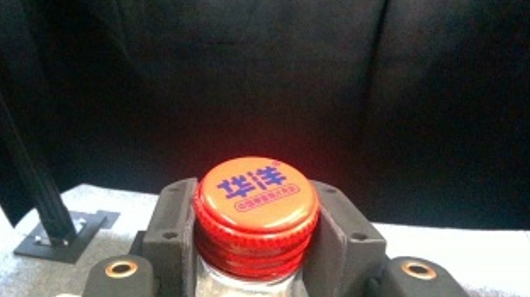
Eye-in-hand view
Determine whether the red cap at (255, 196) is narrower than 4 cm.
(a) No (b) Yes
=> b
